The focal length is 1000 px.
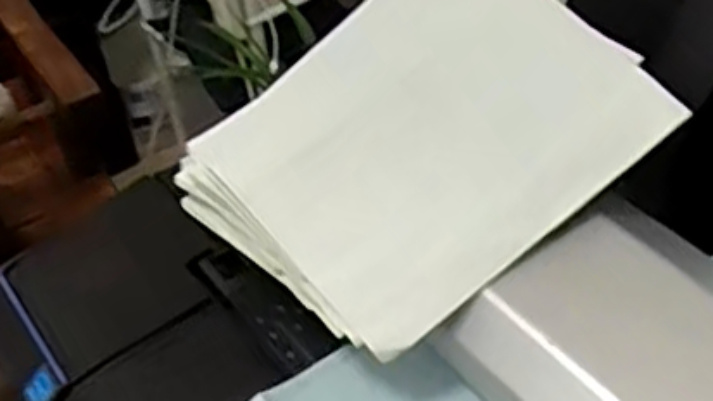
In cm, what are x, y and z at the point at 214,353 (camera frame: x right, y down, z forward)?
(-11.5, 12.4, 81.4)

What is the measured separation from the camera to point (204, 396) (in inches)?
31.57

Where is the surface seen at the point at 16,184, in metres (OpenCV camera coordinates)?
(-0.541, -0.026, 1.591)

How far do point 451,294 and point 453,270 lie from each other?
0.061ft

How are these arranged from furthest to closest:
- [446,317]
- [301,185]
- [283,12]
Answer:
[283,12] → [301,185] → [446,317]

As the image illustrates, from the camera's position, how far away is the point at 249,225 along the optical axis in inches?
31.05

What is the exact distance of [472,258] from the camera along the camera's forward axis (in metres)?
0.710

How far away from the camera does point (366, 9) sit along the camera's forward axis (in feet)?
2.841

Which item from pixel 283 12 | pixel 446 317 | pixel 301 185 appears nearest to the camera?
pixel 446 317

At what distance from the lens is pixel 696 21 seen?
0.829 meters

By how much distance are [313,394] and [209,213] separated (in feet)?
0.545

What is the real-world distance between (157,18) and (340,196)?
1086mm

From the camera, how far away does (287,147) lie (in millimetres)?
792

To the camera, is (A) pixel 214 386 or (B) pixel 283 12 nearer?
(A) pixel 214 386

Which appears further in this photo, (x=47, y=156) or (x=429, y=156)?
(x=47, y=156)

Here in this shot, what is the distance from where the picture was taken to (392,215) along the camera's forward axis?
74.2 centimetres

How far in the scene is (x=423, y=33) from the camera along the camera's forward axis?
813 mm

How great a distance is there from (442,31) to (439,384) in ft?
0.923

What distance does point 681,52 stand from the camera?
830mm

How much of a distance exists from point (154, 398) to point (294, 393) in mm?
123

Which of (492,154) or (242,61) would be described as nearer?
(492,154)

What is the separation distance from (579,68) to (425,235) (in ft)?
0.594

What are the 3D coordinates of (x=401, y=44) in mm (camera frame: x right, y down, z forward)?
(36, -127, 813)
